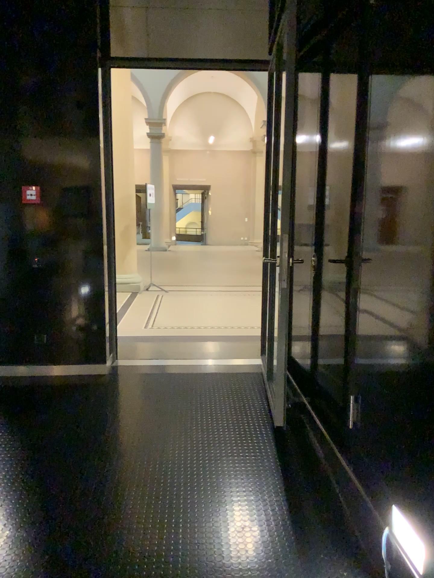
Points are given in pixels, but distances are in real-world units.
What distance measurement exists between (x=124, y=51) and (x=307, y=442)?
3488mm

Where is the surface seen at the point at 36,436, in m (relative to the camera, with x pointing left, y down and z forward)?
(1.10, 0.94, 2.93)

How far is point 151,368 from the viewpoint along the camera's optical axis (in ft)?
13.9

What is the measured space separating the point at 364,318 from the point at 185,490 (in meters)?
1.26

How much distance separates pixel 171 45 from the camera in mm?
4137

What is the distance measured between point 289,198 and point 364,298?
33.6 inches

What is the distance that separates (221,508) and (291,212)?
65.1 inches

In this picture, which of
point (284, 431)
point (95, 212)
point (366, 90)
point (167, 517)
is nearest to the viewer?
point (366, 90)

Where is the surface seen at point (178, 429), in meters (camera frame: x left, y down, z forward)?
(0.24, 0.94, 3.08)

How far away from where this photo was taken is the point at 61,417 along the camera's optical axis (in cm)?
316

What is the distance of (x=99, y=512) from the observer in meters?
2.29

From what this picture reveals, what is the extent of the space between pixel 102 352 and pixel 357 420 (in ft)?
7.83

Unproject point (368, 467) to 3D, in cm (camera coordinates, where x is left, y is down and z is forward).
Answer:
(-67, 81, 210)

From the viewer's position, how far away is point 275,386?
11.0 ft

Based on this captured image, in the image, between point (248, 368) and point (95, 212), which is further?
point (248, 368)

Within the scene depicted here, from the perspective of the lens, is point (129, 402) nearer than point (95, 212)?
Yes

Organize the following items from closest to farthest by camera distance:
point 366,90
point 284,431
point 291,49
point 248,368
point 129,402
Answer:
point 366,90 → point 291,49 → point 284,431 → point 129,402 → point 248,368

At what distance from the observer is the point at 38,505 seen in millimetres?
2361

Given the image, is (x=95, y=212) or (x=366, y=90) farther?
(x=95, y=212)

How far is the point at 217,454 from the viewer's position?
9.14 ft

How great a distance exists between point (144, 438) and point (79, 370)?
1242 mm

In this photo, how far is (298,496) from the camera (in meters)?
2.43

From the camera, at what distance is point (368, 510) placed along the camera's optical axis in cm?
206
